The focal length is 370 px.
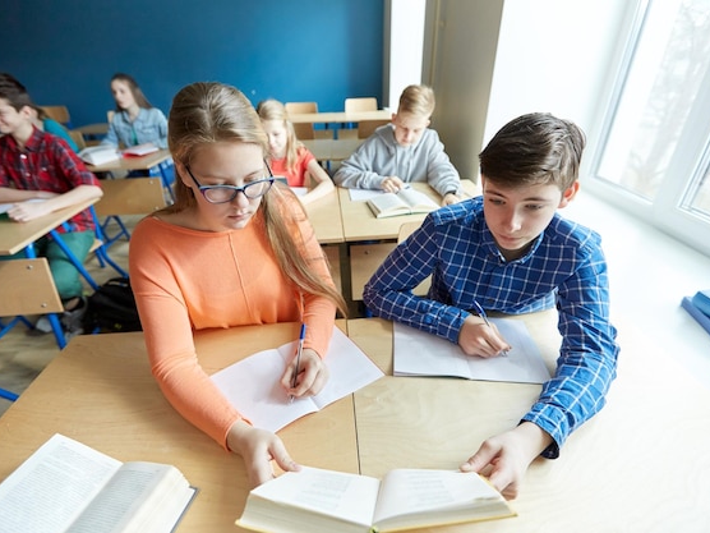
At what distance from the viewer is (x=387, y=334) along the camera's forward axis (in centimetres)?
88

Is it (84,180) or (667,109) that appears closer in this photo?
(667,109)

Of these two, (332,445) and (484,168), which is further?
(484,168)

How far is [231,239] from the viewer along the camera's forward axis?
906 mm

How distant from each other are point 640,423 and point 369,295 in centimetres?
62

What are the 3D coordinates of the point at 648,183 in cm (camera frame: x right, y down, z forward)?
(122, -35, 156)

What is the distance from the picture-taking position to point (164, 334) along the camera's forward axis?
2.49ft

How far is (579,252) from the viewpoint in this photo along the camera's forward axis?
84 cm

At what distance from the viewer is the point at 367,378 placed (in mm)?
753

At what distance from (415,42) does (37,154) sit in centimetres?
377

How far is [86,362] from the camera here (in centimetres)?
81

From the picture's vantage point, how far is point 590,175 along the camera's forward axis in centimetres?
187

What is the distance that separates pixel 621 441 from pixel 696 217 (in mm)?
1087

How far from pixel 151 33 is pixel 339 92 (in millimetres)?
2438

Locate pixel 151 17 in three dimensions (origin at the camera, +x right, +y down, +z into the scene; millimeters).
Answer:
(-2517, -3072, 4485)

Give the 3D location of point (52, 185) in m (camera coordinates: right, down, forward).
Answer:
(-1.65, -0.44, 1.98)

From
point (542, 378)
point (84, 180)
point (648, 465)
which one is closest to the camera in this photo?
point (648, 465)

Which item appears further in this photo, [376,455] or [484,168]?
[484,168]

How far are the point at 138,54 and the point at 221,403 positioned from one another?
558 cm

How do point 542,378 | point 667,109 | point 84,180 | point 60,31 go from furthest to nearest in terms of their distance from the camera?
point 60,31 → point 84,180 → point 667,109 → point 542,378

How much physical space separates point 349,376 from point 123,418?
1.43 ft

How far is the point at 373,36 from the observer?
184 inches

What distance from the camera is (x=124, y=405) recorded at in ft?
2.33
